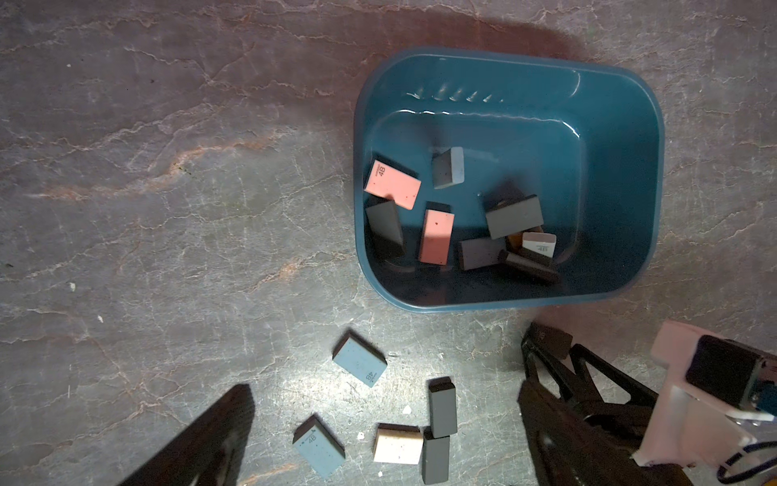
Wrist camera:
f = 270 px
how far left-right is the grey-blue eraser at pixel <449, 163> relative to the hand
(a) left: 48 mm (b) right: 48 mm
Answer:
b
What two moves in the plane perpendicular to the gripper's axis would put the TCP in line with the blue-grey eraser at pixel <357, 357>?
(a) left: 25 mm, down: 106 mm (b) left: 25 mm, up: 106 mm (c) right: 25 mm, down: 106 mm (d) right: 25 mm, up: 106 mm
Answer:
a
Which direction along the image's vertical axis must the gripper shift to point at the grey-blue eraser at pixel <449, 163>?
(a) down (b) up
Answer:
b
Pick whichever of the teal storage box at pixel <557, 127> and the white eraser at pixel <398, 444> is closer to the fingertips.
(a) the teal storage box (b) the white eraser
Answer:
b
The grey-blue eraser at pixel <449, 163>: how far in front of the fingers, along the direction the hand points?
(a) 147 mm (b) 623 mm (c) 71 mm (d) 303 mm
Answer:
a
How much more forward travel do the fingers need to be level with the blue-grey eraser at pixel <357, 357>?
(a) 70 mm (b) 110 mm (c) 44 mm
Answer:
b
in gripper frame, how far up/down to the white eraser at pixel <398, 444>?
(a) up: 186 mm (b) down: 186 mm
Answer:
b
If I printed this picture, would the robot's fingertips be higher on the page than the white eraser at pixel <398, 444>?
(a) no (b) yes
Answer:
b
